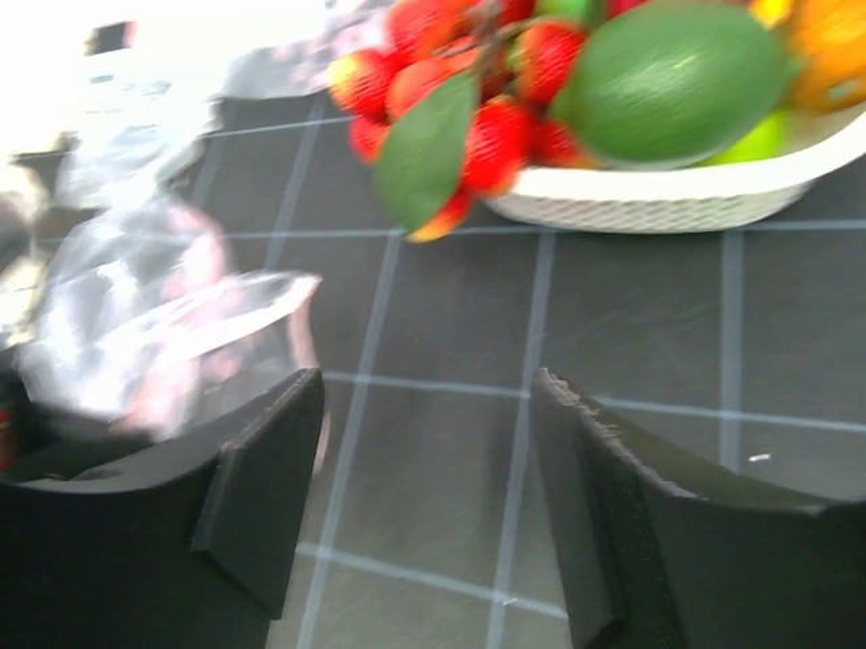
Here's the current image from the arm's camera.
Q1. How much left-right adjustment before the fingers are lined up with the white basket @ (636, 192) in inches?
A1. Right 3.6 inches.

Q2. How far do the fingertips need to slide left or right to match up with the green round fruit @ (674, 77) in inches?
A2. Right 3.5 inches.

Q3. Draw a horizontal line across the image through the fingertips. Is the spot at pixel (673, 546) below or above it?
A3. Below.

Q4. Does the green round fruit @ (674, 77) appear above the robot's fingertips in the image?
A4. Yes.

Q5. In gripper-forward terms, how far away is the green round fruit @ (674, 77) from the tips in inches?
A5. About 4.3 inches.

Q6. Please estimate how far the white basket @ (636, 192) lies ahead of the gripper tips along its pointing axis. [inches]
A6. About 4.4 inches.

